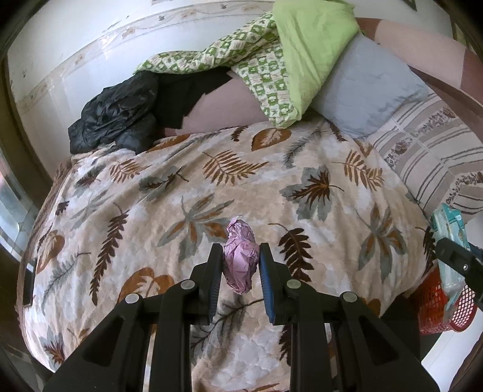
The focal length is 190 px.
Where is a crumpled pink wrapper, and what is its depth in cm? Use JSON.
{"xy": [241, 259], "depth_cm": 10.5}
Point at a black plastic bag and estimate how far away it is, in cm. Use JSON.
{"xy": [114, 117], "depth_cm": 50.6}
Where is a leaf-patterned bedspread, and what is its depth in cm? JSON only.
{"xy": [181, 187], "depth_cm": 42.1}
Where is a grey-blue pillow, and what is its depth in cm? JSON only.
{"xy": [365, 87], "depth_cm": 40.9}
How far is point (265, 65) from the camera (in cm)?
53.2
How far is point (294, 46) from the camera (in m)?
0.397
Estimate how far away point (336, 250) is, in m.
0.268
